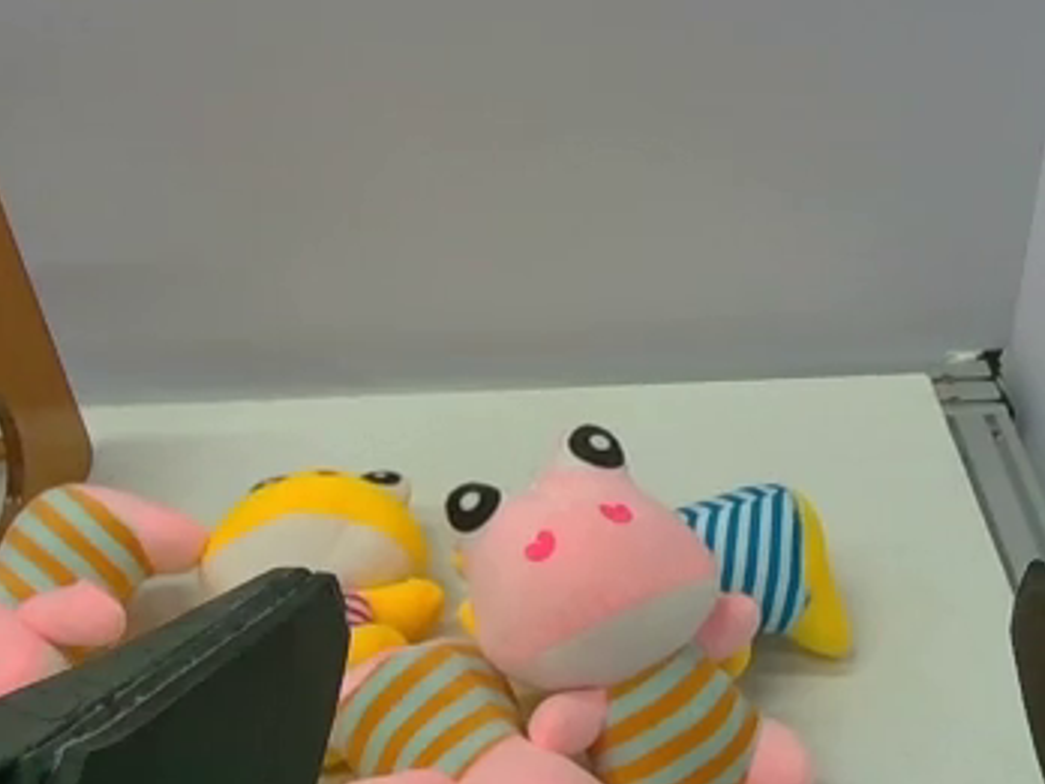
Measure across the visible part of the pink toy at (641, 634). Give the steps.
Physical span ~ 10.6 cm
Edge pixels: (529, 726), (716, 575)
Span in the image = sqrt((716 - 529)**2 + (726 - 575)**2) = 240 px
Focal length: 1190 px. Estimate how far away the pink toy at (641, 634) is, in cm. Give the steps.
Distance = focal length * physical span / span in the image = 1190 * 10.6 / 240 = 52.6 cm
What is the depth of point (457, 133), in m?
0.788
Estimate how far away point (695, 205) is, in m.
0.832
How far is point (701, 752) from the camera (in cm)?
53.2
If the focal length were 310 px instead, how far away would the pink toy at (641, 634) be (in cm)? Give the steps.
Distance = focal length * physical span / span in the image = 310 * 10.6 / 240 = 13.7 cm
